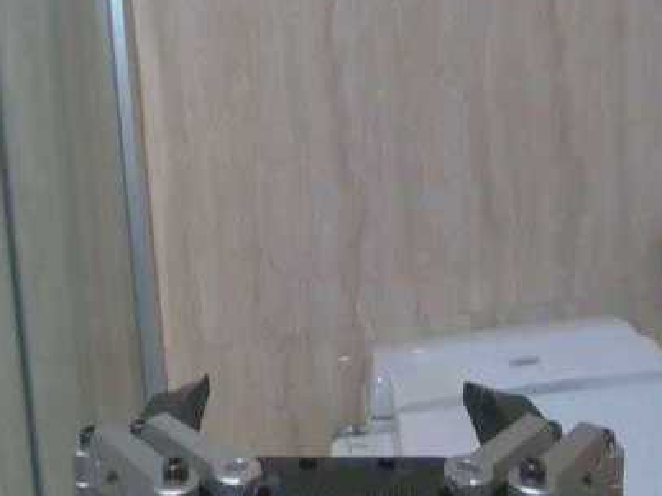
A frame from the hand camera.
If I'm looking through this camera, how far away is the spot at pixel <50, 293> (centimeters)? 66.8 cm from the camera.
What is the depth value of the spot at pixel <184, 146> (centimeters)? Close to 90.6 cm.
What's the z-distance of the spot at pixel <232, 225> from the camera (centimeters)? Depth: 91.4 cm.
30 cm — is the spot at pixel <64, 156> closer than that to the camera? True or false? false
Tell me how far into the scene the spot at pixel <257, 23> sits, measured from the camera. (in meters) About 0.890 m from the camera.
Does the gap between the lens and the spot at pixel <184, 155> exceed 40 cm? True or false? true
